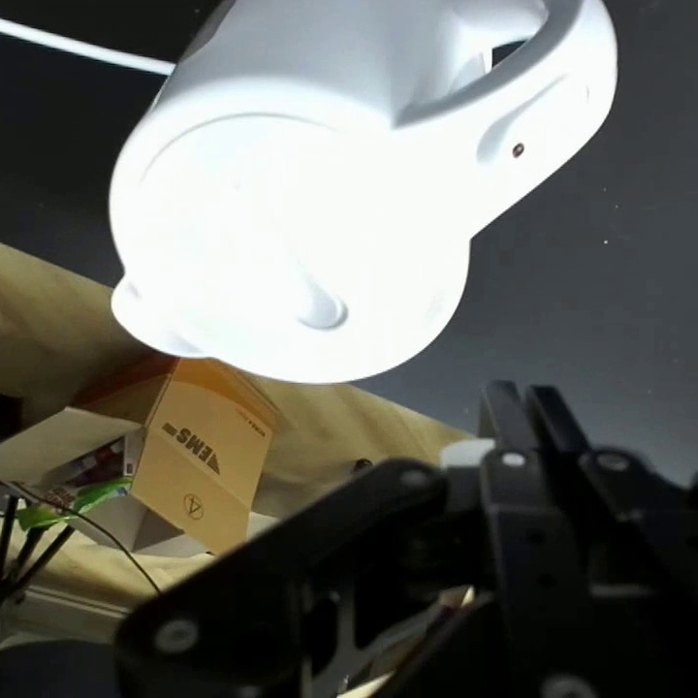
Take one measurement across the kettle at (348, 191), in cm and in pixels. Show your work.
Real size ≈ 13.6 cm
Edges: (110, 191), (528, 191)
Size in pixels = 528 − 110 = 418 px
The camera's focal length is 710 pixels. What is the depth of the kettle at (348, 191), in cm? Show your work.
Distance = focal length × real size ÷ size in pixels = 710 × 13.6 ÷ 418 = 23.1 cm
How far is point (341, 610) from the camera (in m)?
0.102
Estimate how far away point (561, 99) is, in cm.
21.1
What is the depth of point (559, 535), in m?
0.099
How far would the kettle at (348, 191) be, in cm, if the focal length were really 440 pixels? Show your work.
Distance = focal length × real size ÷ size in pixels = 440 × 13.6 ÷ 418 = 14.3 cm
